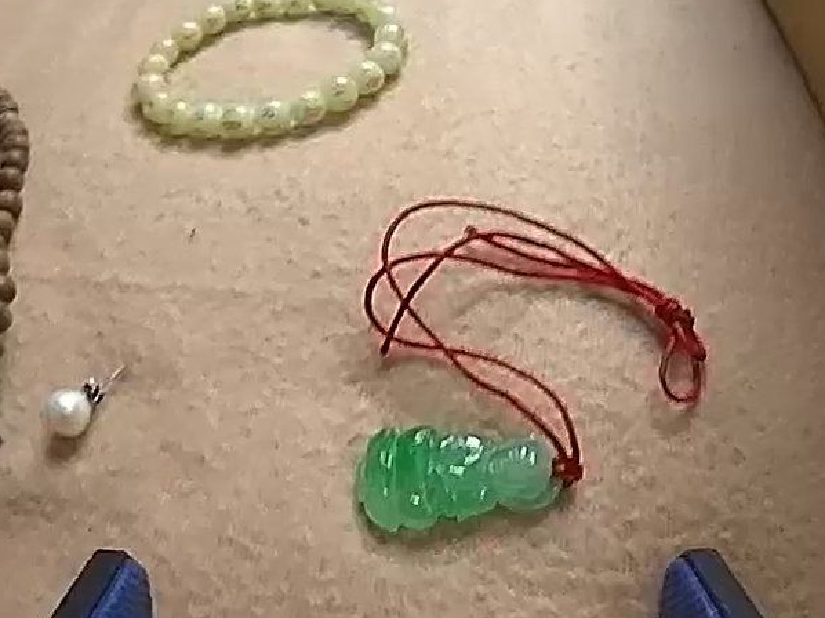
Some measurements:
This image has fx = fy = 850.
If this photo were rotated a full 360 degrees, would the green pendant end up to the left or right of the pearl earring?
Right
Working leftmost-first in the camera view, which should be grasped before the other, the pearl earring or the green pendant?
The pearl earring
